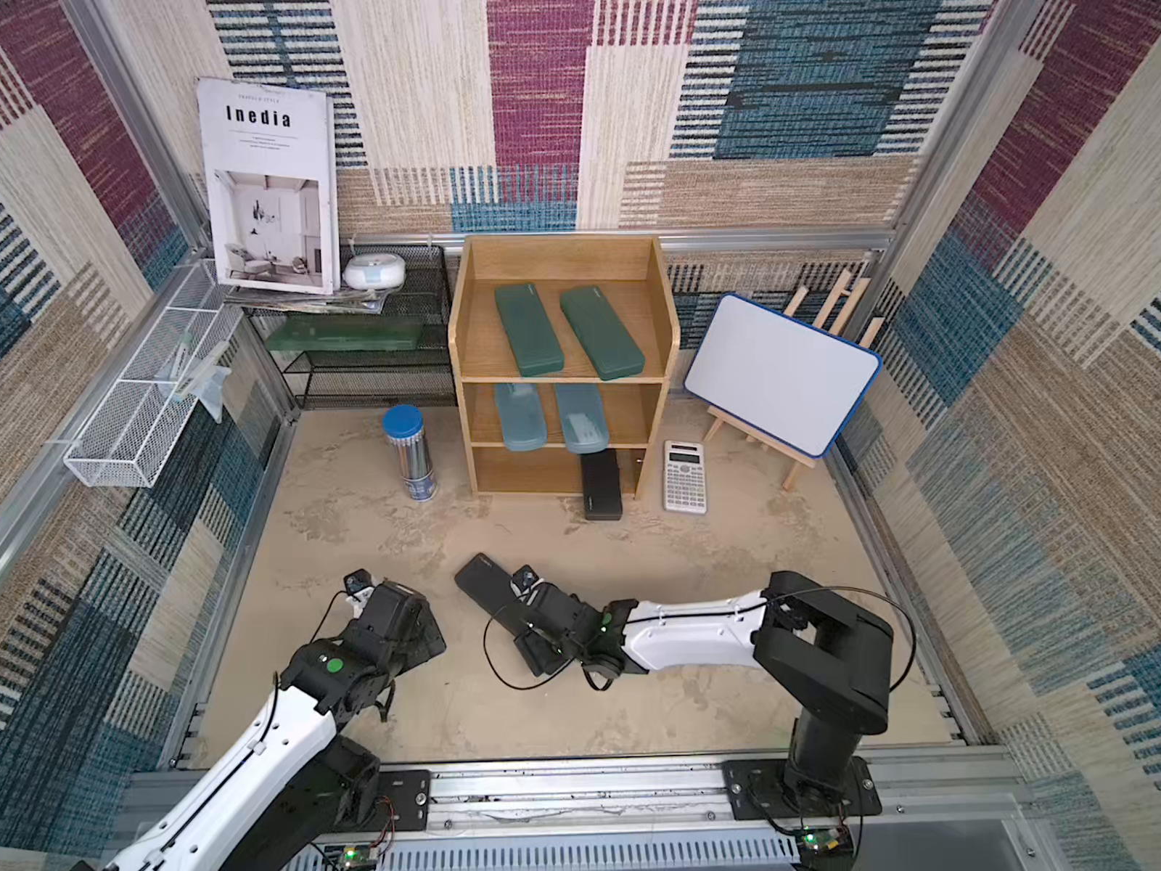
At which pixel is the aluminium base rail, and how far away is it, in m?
(375, 807), 0.735 m
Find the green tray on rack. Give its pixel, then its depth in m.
(296, 332), 1.008 m
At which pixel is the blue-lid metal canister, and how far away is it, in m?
(403, 422), 0.935 m
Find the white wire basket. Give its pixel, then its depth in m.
(128, 432), 0.722 m
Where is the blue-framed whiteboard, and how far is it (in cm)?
(803, 385), 93.4 cm
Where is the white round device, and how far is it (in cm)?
(370, 271), 88.7 cm
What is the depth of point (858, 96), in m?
0.81
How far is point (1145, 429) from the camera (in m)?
0.59
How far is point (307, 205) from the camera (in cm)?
79.9
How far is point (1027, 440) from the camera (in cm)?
73.4
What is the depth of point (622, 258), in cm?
93.5
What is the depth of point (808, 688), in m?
0.47
